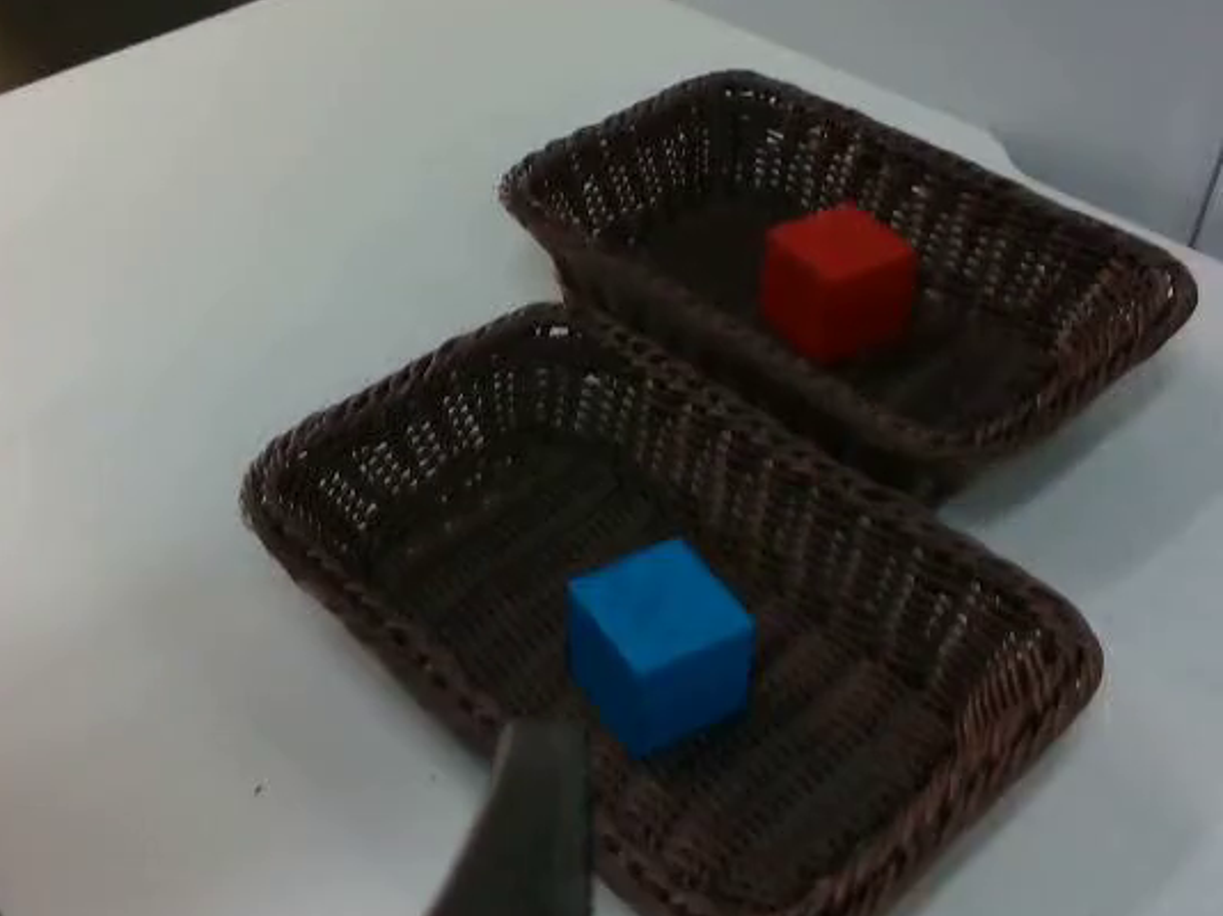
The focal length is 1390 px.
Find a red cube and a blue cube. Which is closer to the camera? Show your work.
Red cube: pixel (839, 285), depth ≈ 63.3 cm
Blue cube: pixel (660, 635), depth ≈ 48.7 cm
Depths: 48.7 < 63.3
Closer: blue cube
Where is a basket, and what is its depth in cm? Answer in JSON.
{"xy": [436, 507], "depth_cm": 60.7}
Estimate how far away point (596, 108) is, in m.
0.896
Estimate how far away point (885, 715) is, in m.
0.521
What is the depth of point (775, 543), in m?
0.568
